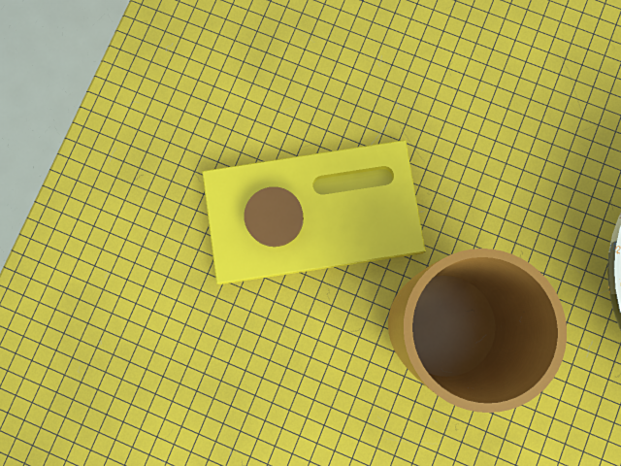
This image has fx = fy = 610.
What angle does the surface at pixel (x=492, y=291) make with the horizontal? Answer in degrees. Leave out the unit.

87

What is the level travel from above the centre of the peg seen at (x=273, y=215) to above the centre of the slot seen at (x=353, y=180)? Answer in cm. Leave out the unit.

4.0

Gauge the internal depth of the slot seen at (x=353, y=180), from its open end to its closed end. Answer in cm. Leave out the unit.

0.6

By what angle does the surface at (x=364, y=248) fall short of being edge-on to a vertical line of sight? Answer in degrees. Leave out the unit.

90

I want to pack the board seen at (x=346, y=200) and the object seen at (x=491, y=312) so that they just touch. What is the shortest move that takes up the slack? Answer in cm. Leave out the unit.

0.8

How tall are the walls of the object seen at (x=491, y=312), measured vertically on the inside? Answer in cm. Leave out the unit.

6.9

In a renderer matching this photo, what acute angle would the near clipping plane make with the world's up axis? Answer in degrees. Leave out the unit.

82

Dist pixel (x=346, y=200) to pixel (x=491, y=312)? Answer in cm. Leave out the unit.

8.1

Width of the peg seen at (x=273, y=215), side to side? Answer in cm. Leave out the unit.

2.6

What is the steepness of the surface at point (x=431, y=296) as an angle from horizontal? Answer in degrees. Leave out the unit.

0

